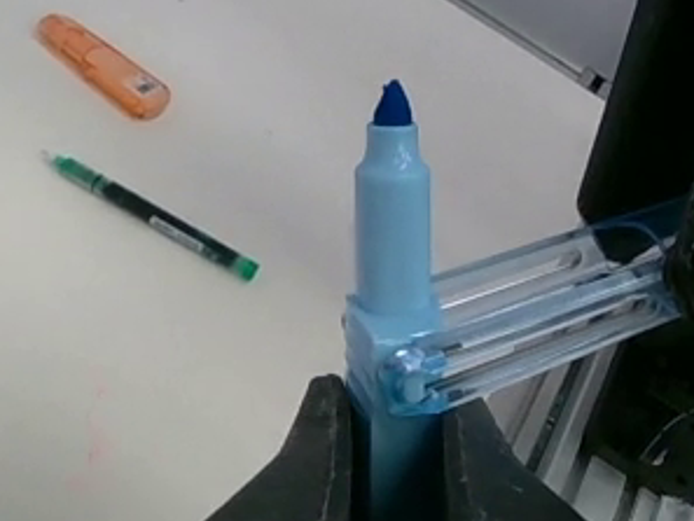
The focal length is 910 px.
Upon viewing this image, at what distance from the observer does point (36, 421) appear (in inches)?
15.11

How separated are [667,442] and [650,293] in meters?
0.379

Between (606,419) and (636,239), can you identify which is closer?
(636,239)

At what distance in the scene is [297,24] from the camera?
0.622 meters

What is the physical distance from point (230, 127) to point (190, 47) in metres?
0.068

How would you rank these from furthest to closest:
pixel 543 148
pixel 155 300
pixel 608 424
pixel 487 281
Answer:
pixel 543 148, pixel 608 424, pixel 155 300, pixel 487 281

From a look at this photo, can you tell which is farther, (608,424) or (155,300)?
(608,424)

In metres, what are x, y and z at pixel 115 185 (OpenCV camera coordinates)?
(-0.115, -0.037, 0.470)

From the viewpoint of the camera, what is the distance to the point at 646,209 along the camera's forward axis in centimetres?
14.7

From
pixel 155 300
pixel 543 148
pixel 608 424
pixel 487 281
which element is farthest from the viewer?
pixel 543 148

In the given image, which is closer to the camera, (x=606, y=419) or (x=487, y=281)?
(x=487, y=281)

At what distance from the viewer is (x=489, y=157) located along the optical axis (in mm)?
602

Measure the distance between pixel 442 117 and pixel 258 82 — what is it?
0.126 metres

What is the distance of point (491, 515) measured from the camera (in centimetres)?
8.9

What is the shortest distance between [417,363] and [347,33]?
0.538 m

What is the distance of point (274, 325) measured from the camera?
1.492ft

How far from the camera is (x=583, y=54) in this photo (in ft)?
2.571

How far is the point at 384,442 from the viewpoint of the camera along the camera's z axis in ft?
0.414

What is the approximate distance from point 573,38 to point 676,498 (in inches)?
17.74

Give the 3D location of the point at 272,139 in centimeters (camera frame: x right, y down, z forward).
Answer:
(-4.2, -7.0, 54.1)

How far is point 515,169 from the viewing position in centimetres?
60.2

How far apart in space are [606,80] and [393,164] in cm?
69.4

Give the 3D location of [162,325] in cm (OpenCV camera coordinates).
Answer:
(-8.5, 3.1, 43.4)
